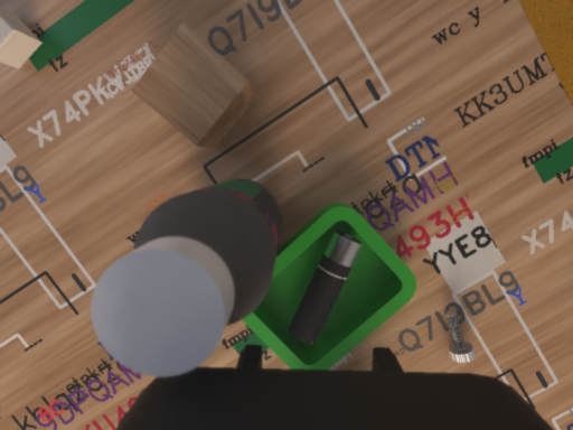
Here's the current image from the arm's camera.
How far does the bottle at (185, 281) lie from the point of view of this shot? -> 7.6 cm.
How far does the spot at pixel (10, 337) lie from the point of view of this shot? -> 22.4 cm.
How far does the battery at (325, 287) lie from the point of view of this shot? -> 19.5 cm.
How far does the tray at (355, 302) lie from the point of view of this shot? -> 21.5 cm.
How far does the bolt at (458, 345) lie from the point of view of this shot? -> 21.2 cm.
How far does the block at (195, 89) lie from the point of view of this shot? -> 16.3 cm.
